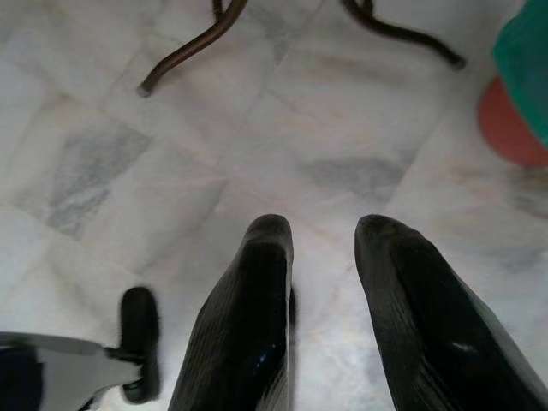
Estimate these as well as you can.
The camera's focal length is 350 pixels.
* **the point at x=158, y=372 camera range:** 625 mm.
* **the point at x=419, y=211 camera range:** 649 mm.
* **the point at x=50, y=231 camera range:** 680 mm.
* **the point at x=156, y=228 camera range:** 665 mm.
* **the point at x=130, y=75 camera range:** 738 mm.
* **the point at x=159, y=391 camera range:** 620 mm.
